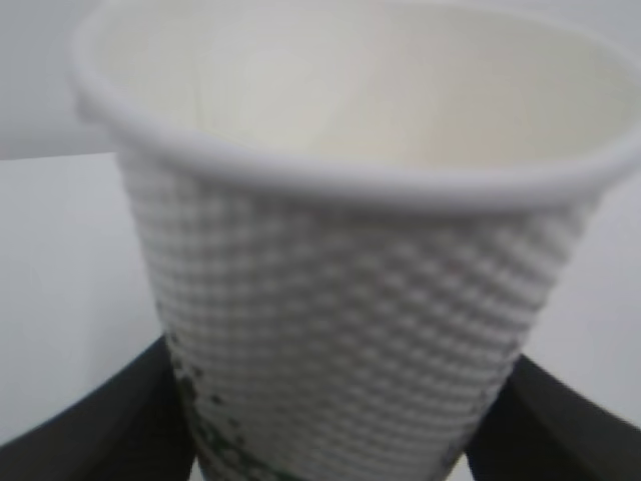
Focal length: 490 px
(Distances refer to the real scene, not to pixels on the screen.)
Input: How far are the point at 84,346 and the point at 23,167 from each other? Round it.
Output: 5 inches.
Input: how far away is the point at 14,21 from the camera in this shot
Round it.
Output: 9 inches.
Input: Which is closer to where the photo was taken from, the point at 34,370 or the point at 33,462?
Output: The point at 33,462.
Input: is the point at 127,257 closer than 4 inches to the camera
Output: Nope.
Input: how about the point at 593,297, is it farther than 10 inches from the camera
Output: Nope.
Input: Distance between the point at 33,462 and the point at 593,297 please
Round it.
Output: 8 inches.
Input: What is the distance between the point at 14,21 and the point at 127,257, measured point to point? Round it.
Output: 5 inches.
